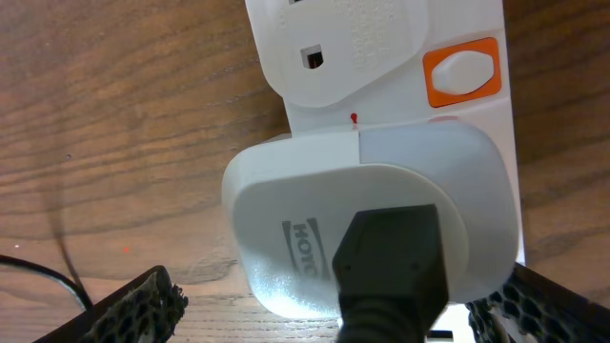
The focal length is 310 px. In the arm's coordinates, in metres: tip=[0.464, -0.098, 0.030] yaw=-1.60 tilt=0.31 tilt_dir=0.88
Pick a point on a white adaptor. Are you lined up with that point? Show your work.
White adaptor: pixel (379, 66)
Where the gripper would land: (301, 283)
Offset right in the picture: about 0.019 m
Offset up in the picture: about 0.064 m
Picture right, in the arm's axes = (cos(yaw), sin(yaw)) = (cos(-1.60), sin(-1.60)) = (-0.029, -1.000)
Picture up, in the arm's axes = (-sin(yaw), cos(yaw)) = (1.000, -0.029)
Move = offset right * picture right + offset up * picture up = 0.019 * (-0.029, -1.000) + 0.064 * (1.000, -0.029) = (0.063, -0.021) m
Goal = tip + move = (0.464, -0.098) + (0.063, -0.021) = (0.527, -0.119) m
Length of the move = sqrt(0.063^2 + (-0.021)^2) = 0.066 m
Lined up (within 0.02 m)? 0.066 >= 0.02, so no
